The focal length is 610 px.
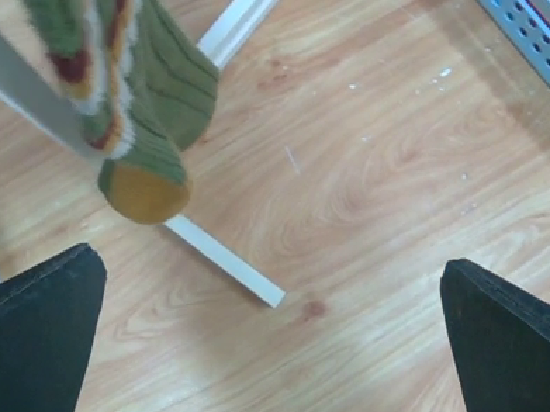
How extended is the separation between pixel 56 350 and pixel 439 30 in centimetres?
40.1

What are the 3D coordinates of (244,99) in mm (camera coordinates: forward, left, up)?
(435, 22, 77)

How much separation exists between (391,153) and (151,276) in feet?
0.619

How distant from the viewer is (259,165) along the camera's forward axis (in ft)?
1.404

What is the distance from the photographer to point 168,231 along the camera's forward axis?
41.8 centimetres

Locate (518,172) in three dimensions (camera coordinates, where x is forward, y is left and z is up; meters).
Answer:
(0.437, -0.175, 0.025)

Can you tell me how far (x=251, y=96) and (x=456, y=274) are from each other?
318 mm

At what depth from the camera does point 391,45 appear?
1.466ft

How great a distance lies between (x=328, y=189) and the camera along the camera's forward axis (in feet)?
1.404

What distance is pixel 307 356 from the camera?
16.13 inches

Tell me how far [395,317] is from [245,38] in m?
0.222

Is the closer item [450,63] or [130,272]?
[130,272]

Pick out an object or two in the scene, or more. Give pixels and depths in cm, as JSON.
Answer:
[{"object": "basket", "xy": [533, 26], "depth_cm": 41.2}]

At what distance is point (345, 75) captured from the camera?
44.1 cm

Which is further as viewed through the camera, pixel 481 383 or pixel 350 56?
pixel 350 56

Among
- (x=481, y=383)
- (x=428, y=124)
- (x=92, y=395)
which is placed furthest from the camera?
(x=428, y=124)

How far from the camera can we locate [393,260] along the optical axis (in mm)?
423

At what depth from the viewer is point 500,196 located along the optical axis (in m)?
0.434
